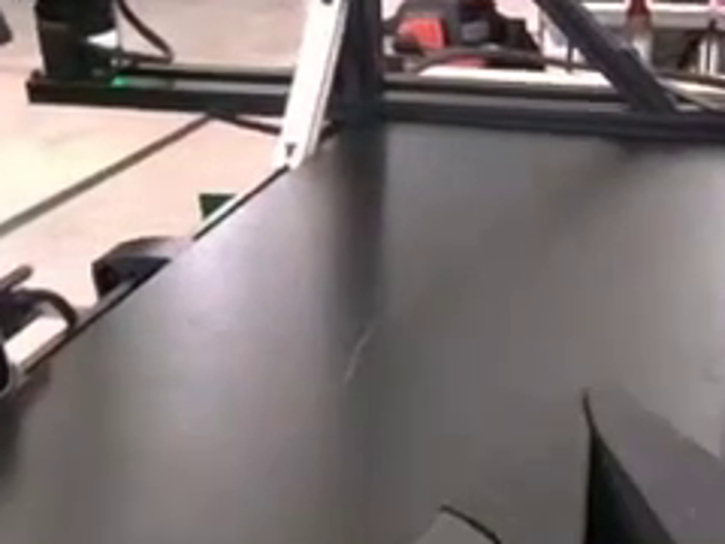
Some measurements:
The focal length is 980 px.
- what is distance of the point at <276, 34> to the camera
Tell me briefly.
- The depth of the point at <276, 34> is 3373 mm.
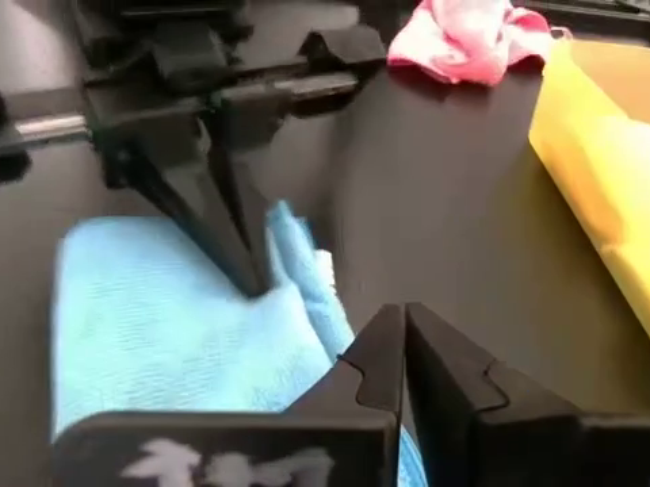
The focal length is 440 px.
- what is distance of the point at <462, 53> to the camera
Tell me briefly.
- The depth of the point at <462, 53> is 371 mm.
